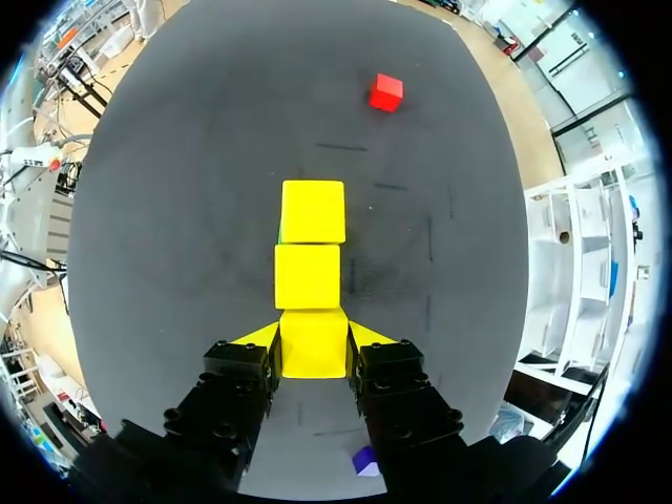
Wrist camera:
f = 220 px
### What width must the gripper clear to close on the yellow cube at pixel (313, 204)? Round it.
Roughly 0.03 m

